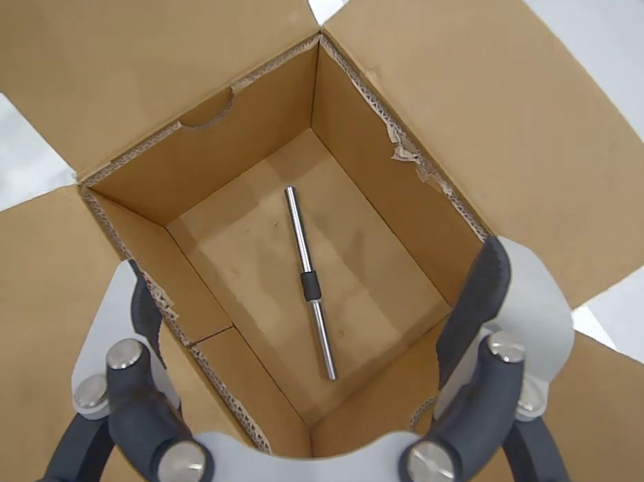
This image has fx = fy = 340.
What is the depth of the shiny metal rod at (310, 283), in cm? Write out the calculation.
Actual span ≈ 21.7 cm
Edge pixels: (291, 186), (329, 379)
Span in the image = √((329 − 291)² + (379 − 186)²) = 197 px
Depth = focal length × actual span ÷ span in the image = 340 × 21.7 ÷ 197 = 37.5 cm
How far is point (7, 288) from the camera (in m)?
0.203
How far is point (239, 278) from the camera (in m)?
0.386
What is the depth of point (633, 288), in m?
1.109
